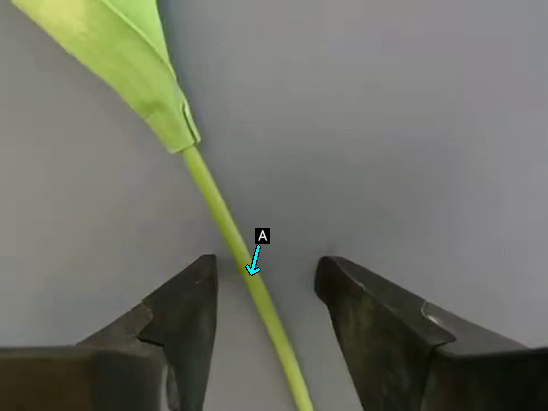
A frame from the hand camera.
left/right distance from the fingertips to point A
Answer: Left 0.6 cm.
